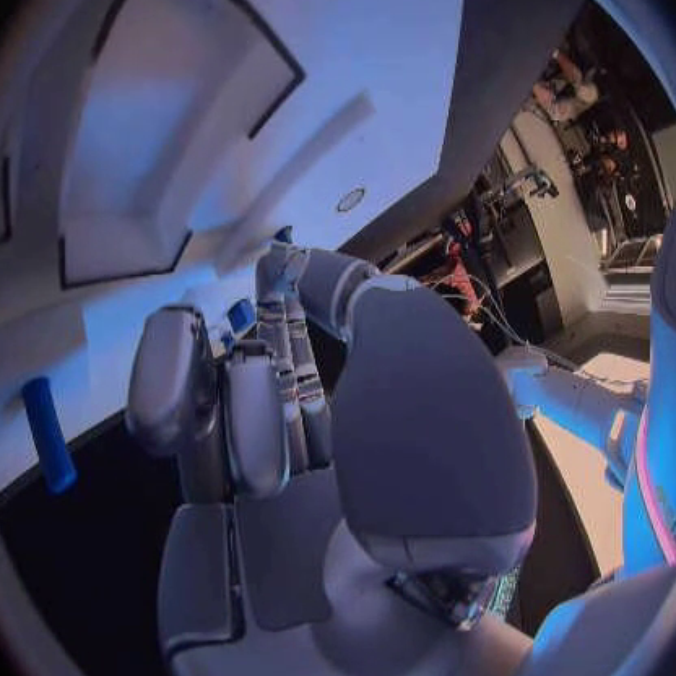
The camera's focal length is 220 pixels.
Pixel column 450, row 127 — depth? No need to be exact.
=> Approx. 0.12 m.
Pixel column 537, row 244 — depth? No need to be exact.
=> Approx. 0.94 m.
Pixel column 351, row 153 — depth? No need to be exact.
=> Approx. 0.10 m.
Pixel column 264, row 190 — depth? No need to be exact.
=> Approx. 0.09 m.
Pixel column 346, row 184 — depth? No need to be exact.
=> Approx. 0.12 m.
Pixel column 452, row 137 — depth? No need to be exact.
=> Approx. 0.14 m.
